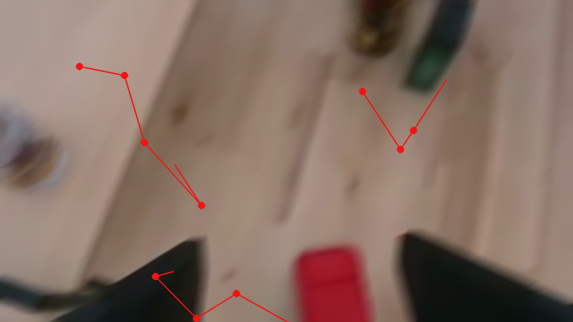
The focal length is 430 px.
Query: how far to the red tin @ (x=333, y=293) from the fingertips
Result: About 20.6 cm.
